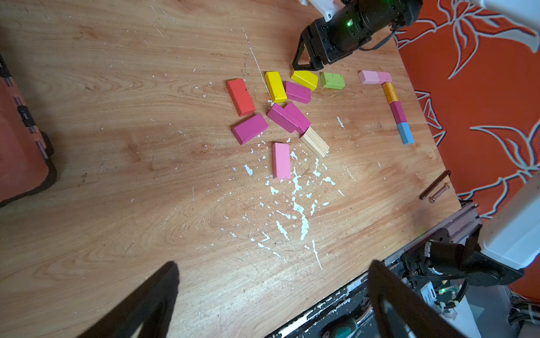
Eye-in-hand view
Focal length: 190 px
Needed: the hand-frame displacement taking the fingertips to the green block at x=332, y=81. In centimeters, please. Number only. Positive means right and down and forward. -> (14, -5, 41)
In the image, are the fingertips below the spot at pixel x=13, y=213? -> yes
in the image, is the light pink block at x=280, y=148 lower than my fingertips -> no
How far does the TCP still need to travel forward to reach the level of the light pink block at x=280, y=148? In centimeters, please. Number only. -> 25
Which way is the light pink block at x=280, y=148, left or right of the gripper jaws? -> right
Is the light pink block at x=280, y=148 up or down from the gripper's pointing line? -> down
